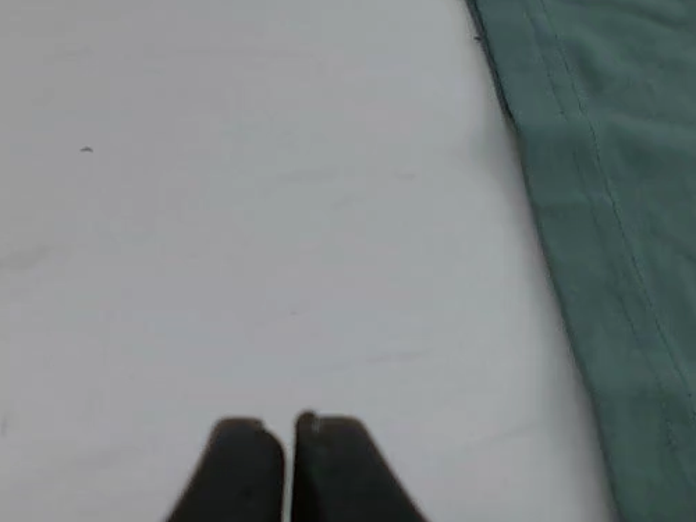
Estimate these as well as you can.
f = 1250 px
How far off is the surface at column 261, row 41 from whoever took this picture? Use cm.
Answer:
about 40.1cm
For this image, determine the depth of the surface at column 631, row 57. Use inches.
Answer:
about 15.3in
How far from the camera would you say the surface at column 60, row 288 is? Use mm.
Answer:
about 317mm
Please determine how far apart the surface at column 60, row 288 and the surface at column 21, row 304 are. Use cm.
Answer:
about 1.1cm
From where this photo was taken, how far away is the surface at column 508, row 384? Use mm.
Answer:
about 293mm
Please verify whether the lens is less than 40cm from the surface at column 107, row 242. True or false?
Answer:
true
